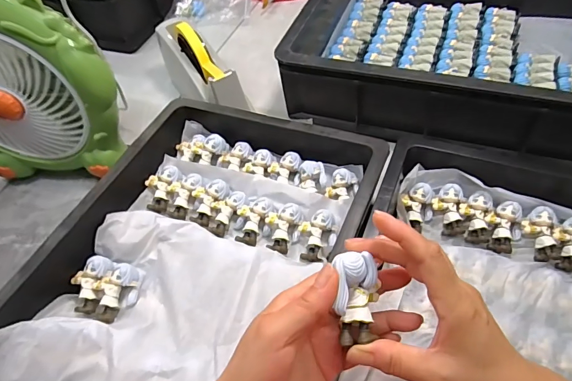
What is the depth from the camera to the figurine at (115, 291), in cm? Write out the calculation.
Opposite edges: (124, 263), (111, 322)
Real span across the view ≈ 6.9 cm
Span in pixels = √((124 - 111)² + (322 - 263)²) = 60 px
Focal length ≈ 390 px
Depth = focal length · real span / span in pixels = 390 · 6.9 / 60 = 44.9 cm
